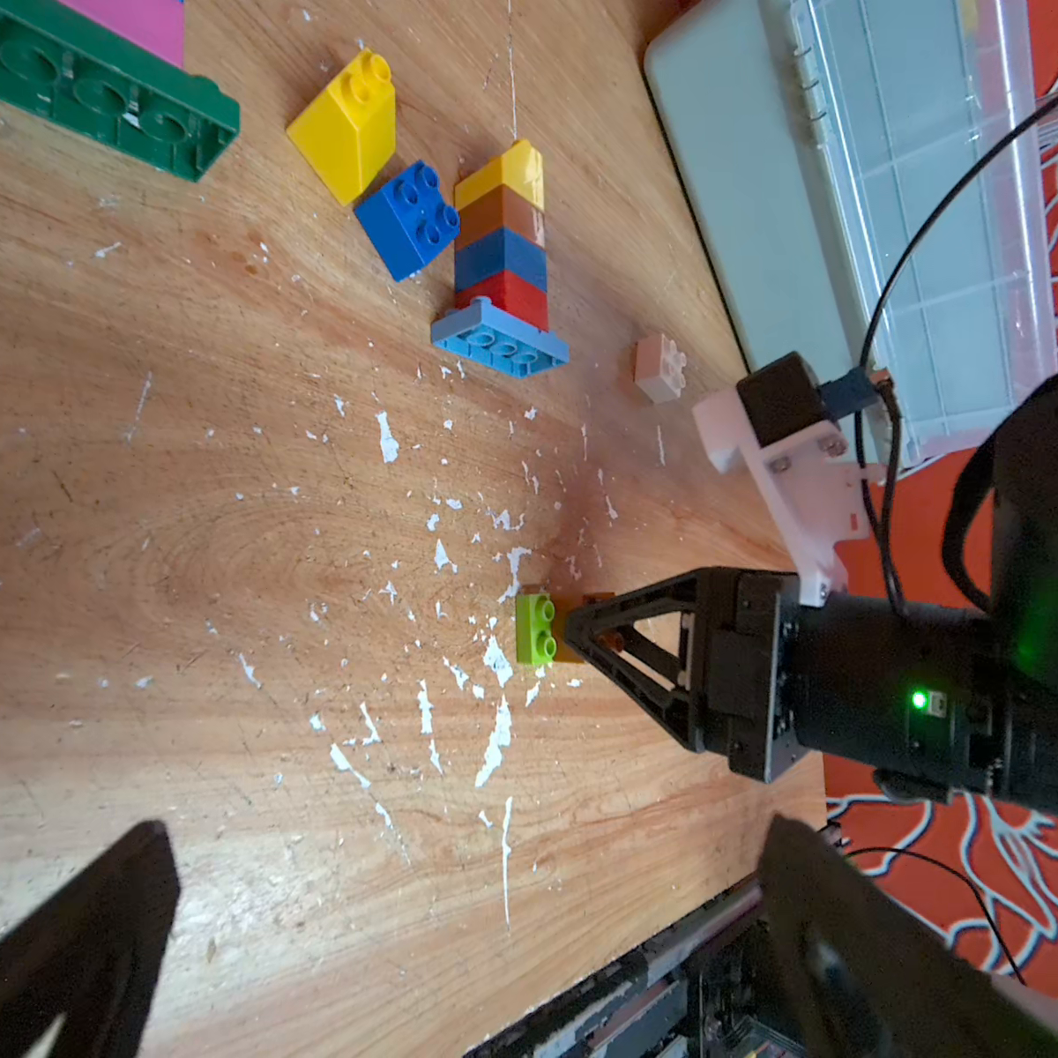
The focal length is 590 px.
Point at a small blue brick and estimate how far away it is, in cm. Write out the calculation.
Location: (410, 222)
Opposite edges: (373, 243), (443, 201)
Size in pixels = sqrt((443 - 373)^2 + (243 - 201)^2) = 82 px
Real size ≈ 3.5 cm
Distance = focal length * real size / size in pixels = 590 * 3.5 / 82 = 25.2 cm
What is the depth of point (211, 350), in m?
0.193
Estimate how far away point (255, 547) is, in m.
0.197
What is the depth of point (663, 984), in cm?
36.1
